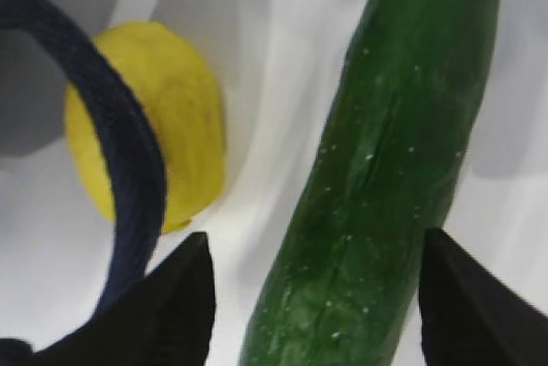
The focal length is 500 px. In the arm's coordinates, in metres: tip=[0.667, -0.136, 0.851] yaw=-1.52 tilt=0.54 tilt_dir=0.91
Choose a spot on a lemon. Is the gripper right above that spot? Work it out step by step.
Lemon: at (176, 105)
Spot straight below the gripper: (386, 215)
Error right in the image ≈ -0.073 m
Error up in the image ≈ 0.040 m
Image right, in the arm's axes = (cos(yaw), sin(yaw)) = (cos(-1.52), sin(-1.52)) = (0.051, -0.999)
Image up, in the arm's axes = (-sin(yaw), cos(yaw)) = (0.999, 0.051)
Move = error right × image right + error up × image up = -0.073 × (0.051, -0.999) + 0.040 × (0.999, 0.051) = (0.036, 0.075) m
New position = tip + move = (0.667, -0.136) + (0.036, 0.075) = (0.703, -0.061) m
Distance to move = √(0.036² + 0.075²) = 0.083 m
Lined up (within 0.02 m)? 0.083 ≥ 0.02, so no
